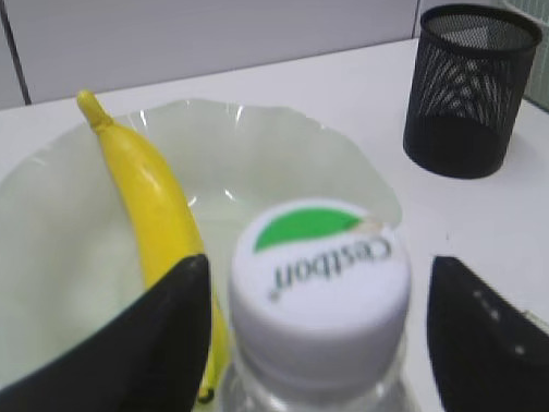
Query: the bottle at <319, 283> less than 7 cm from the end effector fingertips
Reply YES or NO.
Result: YES
